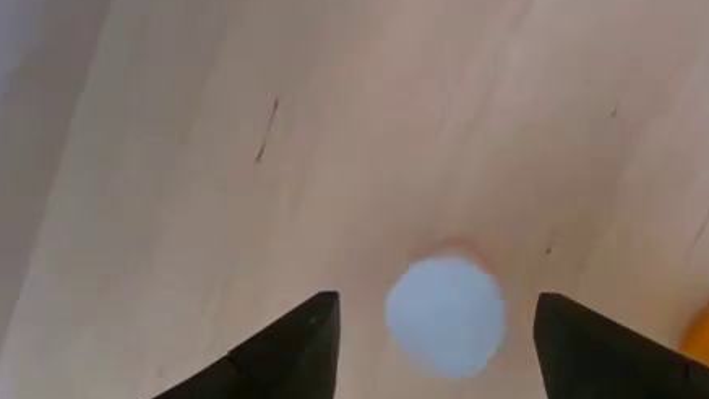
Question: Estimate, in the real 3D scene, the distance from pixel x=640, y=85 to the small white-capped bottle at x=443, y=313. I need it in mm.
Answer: About 105 mm

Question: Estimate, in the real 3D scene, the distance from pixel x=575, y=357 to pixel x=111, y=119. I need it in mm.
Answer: About 182 mm

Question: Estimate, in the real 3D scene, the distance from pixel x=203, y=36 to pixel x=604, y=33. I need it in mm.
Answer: About 136 mm

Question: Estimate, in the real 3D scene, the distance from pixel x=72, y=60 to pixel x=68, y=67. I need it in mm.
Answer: About 3 mm

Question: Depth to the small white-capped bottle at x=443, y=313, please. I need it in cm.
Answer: About 11.4 cm

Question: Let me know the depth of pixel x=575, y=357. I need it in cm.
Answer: About 8.4 cm

